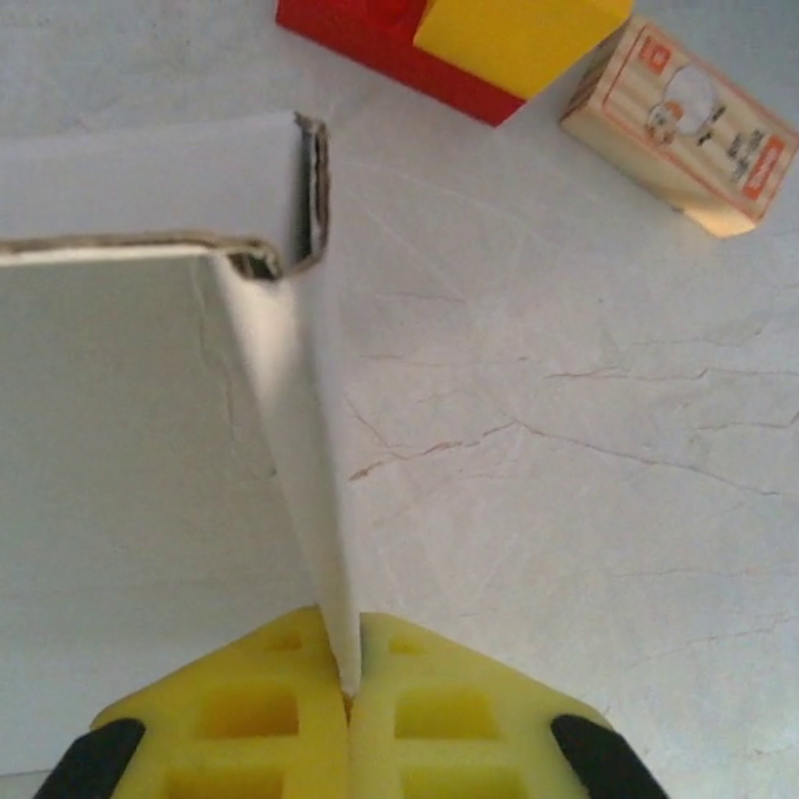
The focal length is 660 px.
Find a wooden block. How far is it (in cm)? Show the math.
Pixel: (651, 107)
Endpoints: (592, 64), (774, 194)
Apparent size = sqrt((774 - 592)**2 + (194 - 64)**2) = 224 px
Real size ~ 6.1 cm
Depth = focal length * real size / apparent size = 660 * 6.1 / 224 = 18.0 cm
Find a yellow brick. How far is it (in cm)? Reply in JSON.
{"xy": [511, 42], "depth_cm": 13.7}
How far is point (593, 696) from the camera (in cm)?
19.1
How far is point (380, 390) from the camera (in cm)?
17.4
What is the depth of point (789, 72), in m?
0.19
